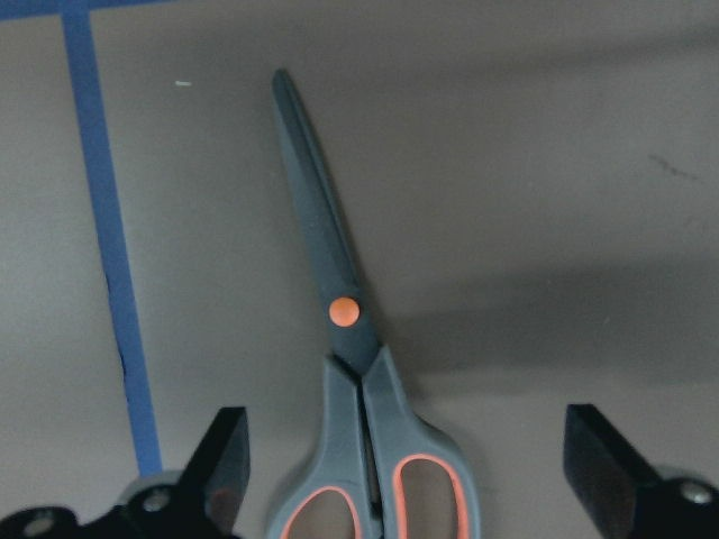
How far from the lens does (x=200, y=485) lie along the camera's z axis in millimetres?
101

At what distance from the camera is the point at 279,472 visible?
0.203m

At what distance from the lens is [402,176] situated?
18.1 centimetres

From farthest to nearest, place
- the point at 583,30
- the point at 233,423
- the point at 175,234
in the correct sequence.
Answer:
1. the point at 175,234
2. the point at 583,30
3. the point at 233,423

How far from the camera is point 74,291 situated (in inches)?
7.83

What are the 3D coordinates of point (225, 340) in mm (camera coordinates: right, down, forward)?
(-53, 28, 197)

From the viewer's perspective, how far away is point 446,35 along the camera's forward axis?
0.174 metres

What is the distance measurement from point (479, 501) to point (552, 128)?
5.49 inches

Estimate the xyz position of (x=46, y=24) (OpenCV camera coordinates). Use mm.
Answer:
(-114, -88, 185)

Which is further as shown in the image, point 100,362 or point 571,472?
point 100,362

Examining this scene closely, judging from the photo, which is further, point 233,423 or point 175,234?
point 175,234

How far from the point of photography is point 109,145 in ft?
0.620

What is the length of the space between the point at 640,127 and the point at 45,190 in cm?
21.3

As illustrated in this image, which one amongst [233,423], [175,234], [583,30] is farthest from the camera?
[175,234]

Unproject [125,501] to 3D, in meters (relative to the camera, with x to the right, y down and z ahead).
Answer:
(-0.044, 0.043, 0.096)

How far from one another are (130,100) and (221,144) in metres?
0.036

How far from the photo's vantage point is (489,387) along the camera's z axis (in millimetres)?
191

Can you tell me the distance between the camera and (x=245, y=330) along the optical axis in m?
0.196

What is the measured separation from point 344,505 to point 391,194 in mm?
120

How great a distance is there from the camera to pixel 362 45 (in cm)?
17.7

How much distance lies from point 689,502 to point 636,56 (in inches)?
5.47

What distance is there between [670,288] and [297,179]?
0.445ft
